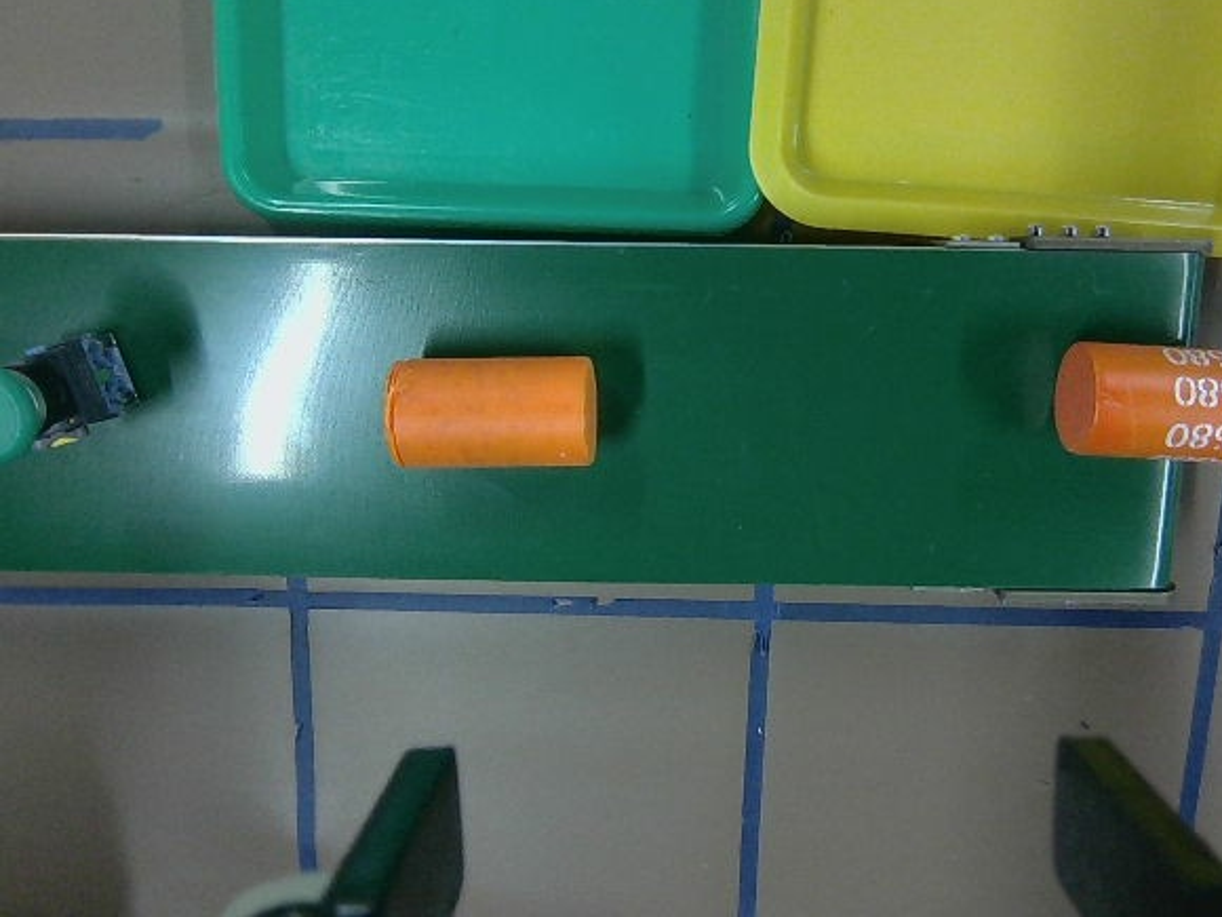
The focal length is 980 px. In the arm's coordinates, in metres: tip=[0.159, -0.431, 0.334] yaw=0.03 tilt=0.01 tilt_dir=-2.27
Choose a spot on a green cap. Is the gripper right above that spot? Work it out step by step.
Green cap: pixel (22, 399)
Going straight down, the gripper lands at: (713, 468)
Error right in the image ≈ -0.268 m
Error up in the image ≈ 0.041 m
Image right, in the arm's axes = (cos(yaw), sin(yaw)) = (cos(0.03), sin(0.03)) = (1.000, 0.030)
Image up, in the arm's axes = (-sin(yaw), cos(yaw)) = (-0.030, 1.000)
Move = error right × image right + error up × image up = -0.268 × (1.000, 0.030) + 0.041 × (-0.030, 1.000) = (-0.269, 0.033) m
Target = tip + move = (0.159, -0.431) + (-0.269, 0.033) = (-0.110, -0.398) m
Distance to move = √((-0.269)² + 0.033²) = 0.271 m
Lined up (within 0.02 m)? 0.271 ≥ 0.02, so no
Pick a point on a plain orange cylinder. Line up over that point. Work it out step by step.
Plain orange cylinder: pixel (456, 412)
Going straight down, the gripper lands at: (713, 468)
Error right in the image ≈ -0.102 m
Error up in the image ≈ 0.032 m
Image right, in the arm's axes = (cos(yaw), sin(yaw)) = (cos(0.03), sin(0.03)) = (1.000, 0.030)
Image up, in the arm's axes = (-sin(yaw), cos(yaw)) = (-0.030, 1.000)
Move = error right × image right + error up × image up = -0.102 × (1.000, 0.030) + 0.032 × (-0.030, 1.000) = (-0.103, 0.029) m
Target = tip + move = (0.159, -0.431) + (-0.103, 0.029) = (0.056, -0.402) m
Distance to move = √((-0.103)² + 0.029²) = 0.107 m
Lined up already (within 0.02 m)? 0.107 ≥ 0.02, so no
